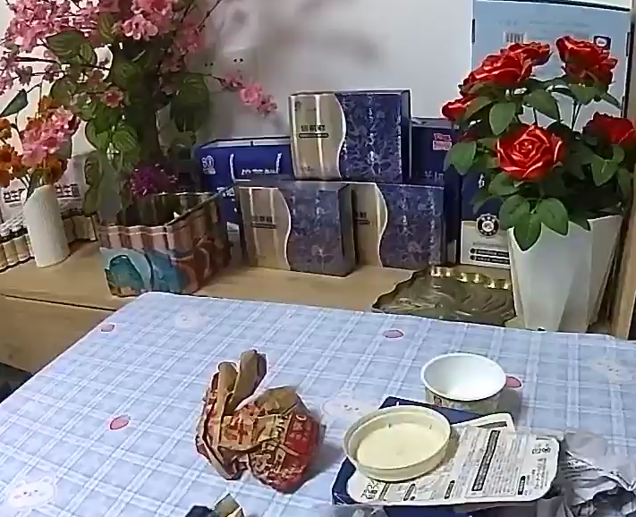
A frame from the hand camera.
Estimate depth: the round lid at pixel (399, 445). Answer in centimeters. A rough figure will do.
Close to 45 centimeters.
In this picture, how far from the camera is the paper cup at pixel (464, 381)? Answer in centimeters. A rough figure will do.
I'd estimate 53 centimeters.
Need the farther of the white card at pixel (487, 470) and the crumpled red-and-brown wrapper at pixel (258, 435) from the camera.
The crumpled red-and-brown wrapper lies farther out.
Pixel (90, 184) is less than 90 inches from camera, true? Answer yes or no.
yes
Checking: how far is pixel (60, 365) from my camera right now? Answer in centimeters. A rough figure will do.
The depth is 75 centimeters.
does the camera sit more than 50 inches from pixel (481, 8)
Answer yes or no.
no
